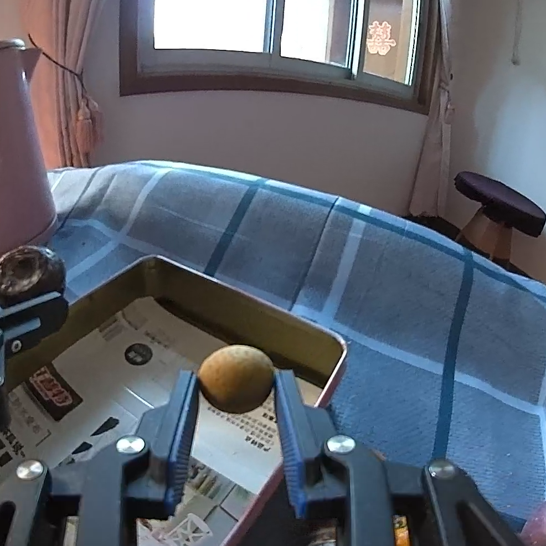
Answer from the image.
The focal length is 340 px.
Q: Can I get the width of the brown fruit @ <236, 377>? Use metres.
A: About 0.026 m.
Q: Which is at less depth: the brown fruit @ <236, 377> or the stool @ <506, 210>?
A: The brown fruit, by the look of it.
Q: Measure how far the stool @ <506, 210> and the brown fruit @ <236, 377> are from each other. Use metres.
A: 1.934 m
